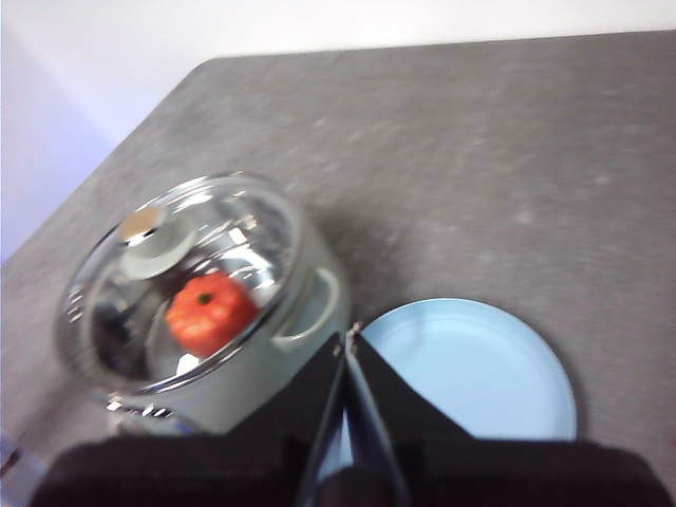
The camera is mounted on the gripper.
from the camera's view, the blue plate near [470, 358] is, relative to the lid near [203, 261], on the right.
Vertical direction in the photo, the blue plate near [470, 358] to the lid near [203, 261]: up.
